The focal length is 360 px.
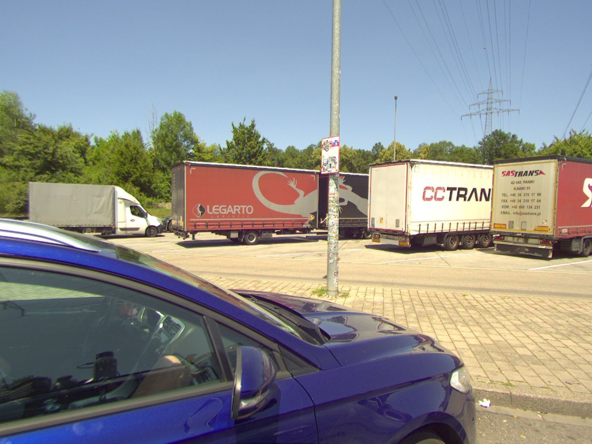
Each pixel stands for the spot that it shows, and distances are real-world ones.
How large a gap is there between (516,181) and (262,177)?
11.7 metres

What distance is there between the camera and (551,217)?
14535 millimetres

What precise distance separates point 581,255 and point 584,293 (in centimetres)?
986

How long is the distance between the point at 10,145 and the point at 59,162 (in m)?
4.83

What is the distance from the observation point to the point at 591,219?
53.8ft

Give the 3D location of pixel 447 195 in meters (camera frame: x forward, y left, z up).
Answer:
(17.35, -7.08, 1.22)

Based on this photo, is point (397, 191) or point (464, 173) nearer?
point (397, 191)

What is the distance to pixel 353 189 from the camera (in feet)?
73.6

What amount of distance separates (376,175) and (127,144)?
29.5 meters

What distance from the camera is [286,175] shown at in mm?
20082

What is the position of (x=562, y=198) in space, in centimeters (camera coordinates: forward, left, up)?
(1488, -1061, 90)

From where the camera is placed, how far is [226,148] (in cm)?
4671

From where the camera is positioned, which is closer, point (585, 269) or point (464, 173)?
point (585, 269)

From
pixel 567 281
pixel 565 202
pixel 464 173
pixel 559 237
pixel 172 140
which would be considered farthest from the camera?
pixel 172 140

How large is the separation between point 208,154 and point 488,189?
109 feet

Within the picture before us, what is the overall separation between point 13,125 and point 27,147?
28.1ft

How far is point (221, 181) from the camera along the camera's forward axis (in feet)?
59.2

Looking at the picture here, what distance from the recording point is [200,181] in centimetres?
1752

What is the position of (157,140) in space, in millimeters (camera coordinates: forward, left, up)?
(44673, 17180, 9641)

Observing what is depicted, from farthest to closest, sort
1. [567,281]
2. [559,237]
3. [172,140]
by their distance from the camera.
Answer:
[172,140], [559,237], [567,281]

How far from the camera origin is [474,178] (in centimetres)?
1834

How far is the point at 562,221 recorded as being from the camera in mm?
14973

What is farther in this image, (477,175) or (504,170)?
(477,175)
